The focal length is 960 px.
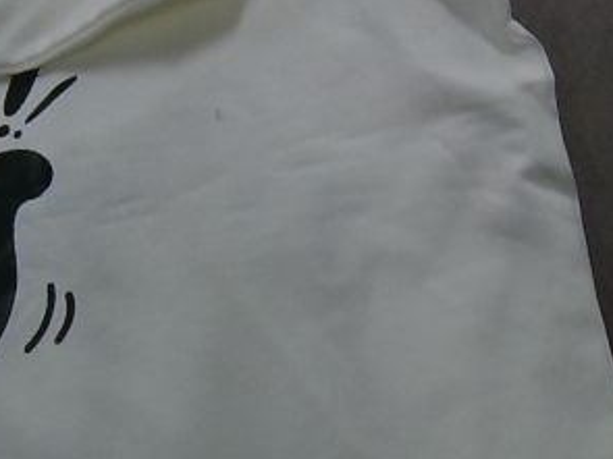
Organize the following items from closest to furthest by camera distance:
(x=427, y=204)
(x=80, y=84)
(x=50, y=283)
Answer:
(x=427, y=204) → (x=50, y=283) → (x=80, y=84)

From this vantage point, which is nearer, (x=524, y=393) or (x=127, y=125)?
(x=524, y=393)

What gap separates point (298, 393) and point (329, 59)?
0.333ft

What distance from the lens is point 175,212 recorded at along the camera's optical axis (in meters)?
0.287

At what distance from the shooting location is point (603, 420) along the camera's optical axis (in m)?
0.237

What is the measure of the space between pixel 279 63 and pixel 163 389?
10.4 cm

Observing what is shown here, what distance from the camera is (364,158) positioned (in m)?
0.277

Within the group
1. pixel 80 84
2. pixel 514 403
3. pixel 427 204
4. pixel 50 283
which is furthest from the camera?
pixel 80 84

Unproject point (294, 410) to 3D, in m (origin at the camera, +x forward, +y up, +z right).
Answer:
(0.258, -0.049, -0.003)

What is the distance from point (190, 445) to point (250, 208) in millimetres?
70

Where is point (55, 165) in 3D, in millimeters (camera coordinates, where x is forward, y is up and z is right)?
(304, 20, -78)

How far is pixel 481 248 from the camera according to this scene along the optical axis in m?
0.260

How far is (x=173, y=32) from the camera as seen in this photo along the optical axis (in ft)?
1.015

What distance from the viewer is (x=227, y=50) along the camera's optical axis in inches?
11.87

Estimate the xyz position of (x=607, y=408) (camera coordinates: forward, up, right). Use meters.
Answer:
(0.238, -0.045, 0.076)

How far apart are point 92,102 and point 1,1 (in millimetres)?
55

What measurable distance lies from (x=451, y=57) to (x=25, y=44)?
141 mm

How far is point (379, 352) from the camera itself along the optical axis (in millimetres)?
257

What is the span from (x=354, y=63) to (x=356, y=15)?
0.64 inches

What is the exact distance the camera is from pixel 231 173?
11.28 inches

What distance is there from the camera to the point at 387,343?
25.7cm

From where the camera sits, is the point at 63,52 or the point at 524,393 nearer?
the point at 524,393

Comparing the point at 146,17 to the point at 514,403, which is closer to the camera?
the point at 514,403
